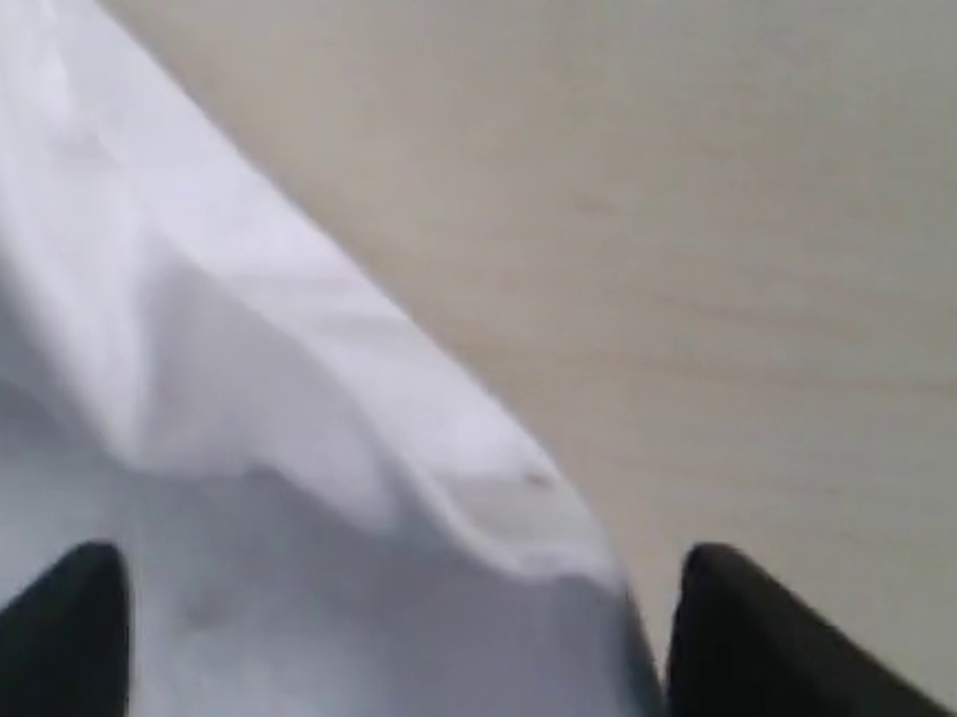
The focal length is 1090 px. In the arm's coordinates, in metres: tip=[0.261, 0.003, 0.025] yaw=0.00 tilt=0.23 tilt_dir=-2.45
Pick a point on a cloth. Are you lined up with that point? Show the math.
Cloth: at (21, 320)
Going straight down, the gripper lands at: (434, 501)
Gap right in the picture ≈ -0.054 m
Gap up in the picture ≈ 0.020 m
Picture right, in the arm's axes = (cos(yaw), sin(yaw)) = (cos(0.00), sin(0.00)) = (1.000, 0.000)
Picture up, in the arm's axes = (-sin(yaw), cos(yaw)) = (0.000, 1.000)
Move = gap right * picture right + gap up * picture up = -0.054 * (1.000, 0.000) + 0.020 * (0.000, 1.000) = (-0.054, 0.020) m
Goal = tip + move = (0.261, 0.003) + (-0.054, 0.020) = (0.207, 0.023) m
Distance to move = sqrt((-0.054)^2 + 0.020^2) = 0.058 m
Lined up (within 0.02 m)? 0.058 >= 0.02, so no
